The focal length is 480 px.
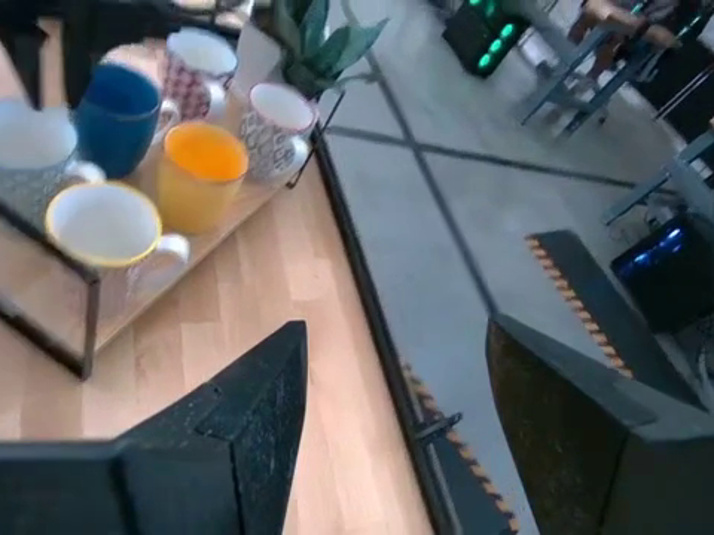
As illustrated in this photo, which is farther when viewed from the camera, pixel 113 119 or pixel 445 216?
pixel 445 216

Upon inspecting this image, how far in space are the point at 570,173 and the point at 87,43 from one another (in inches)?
122.51

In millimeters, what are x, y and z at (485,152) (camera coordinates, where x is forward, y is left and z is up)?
(2704, -712, 640)

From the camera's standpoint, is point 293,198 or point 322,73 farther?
point 293,198

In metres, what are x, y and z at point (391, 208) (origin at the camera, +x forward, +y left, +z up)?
(2.063, -0.146, 0.250)

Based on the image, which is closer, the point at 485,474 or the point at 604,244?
the point at 485,474

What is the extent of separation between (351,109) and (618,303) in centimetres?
162.7

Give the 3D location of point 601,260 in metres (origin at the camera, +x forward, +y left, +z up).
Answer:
(2.594, -1.294, 0.036)

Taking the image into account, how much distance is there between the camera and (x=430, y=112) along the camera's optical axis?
2695 millimetres

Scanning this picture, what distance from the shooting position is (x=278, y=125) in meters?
0.548

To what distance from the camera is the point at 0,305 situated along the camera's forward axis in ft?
1.370

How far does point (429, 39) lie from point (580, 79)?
1.132 meters

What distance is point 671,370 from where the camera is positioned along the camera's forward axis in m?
2.294

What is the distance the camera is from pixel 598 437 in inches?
2.54

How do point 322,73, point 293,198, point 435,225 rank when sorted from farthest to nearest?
point 435,225
point 293,198
point 322,73

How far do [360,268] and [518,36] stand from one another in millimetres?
2994

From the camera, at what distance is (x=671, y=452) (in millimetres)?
55

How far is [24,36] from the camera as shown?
1.070 feet

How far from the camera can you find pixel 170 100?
58.1 centimetres

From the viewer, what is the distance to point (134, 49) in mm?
729

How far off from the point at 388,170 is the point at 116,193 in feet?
6.181

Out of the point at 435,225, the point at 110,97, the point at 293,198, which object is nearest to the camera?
the point at 110,97
